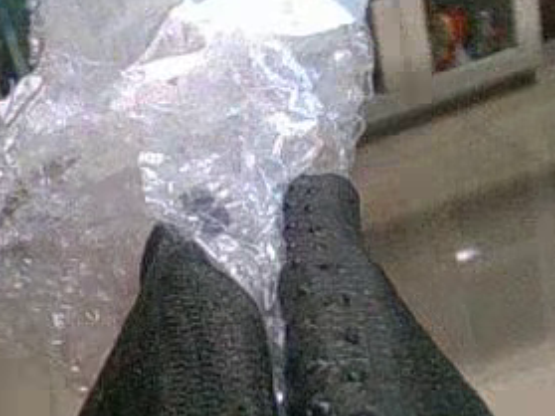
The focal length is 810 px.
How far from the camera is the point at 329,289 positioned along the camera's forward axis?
0.07 meters

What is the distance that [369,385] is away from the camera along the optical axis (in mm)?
63

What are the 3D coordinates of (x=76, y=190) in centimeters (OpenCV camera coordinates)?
(-2.8, -0.3, 11.1)

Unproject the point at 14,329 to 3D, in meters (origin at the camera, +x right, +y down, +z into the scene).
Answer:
(-0.039, 0.018, 0.118)

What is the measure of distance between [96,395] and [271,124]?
0.05 meters

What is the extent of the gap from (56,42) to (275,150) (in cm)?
4.5

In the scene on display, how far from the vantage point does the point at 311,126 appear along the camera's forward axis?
0.347 ft

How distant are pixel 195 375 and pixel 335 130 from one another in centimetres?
5.2

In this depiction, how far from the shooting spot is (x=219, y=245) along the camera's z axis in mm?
84

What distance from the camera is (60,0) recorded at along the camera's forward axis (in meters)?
0.12

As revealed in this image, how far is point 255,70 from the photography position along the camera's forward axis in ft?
0.36

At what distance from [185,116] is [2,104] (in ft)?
0.13

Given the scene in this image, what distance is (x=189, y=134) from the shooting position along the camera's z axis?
103 mm

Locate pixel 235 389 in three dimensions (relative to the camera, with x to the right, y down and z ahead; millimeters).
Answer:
(-3, 14, 64)

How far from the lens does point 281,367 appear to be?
7.0 centimetres

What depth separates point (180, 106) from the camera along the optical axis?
0.352 feet
